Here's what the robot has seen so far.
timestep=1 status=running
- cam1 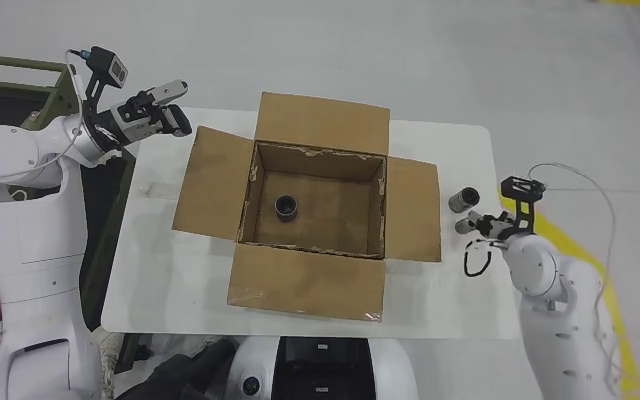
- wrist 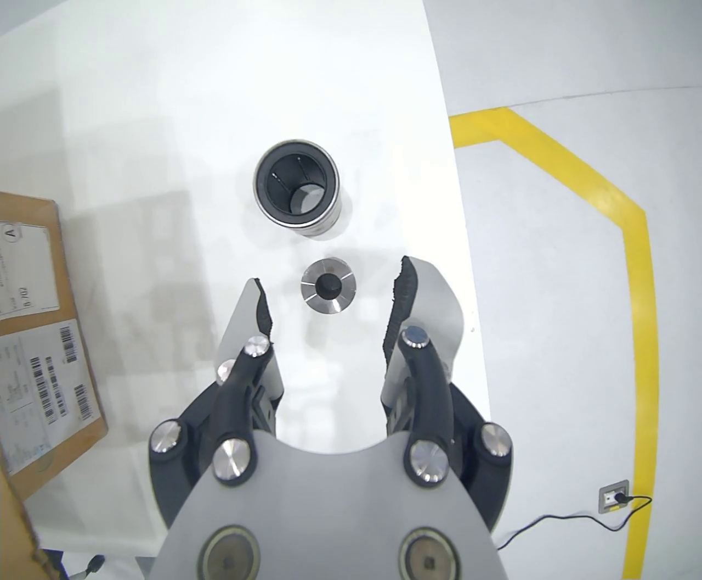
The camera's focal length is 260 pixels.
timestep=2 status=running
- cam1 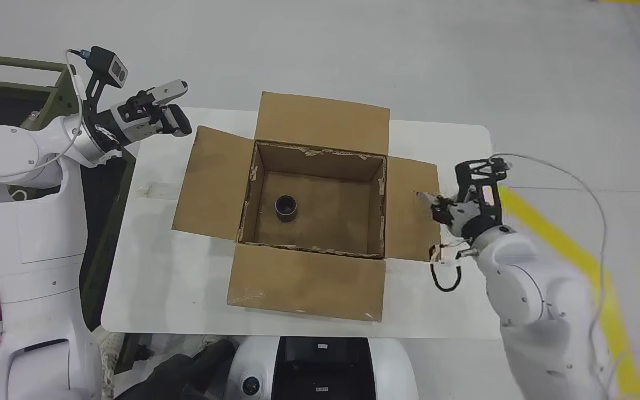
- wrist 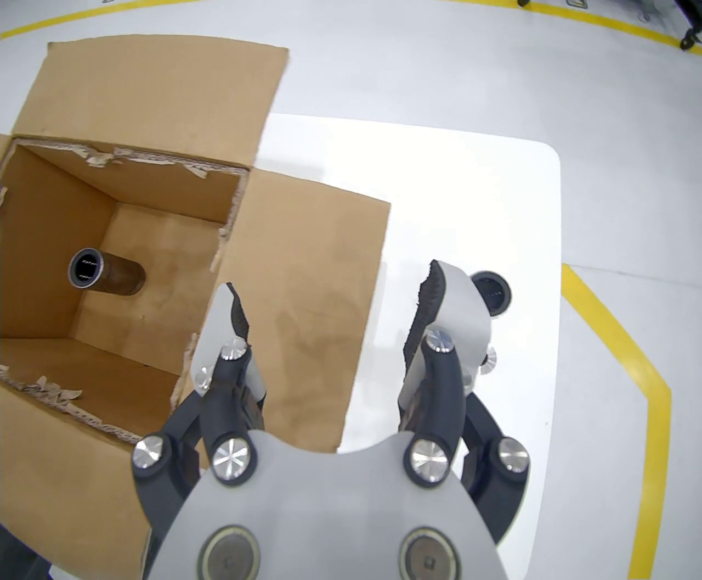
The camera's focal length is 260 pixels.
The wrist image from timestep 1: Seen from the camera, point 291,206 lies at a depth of 22.2cm.
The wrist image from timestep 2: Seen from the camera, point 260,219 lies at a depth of 20.6cm.
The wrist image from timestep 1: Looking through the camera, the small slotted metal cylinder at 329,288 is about 18.1cm away.
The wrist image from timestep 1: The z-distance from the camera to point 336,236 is 22.1cm.
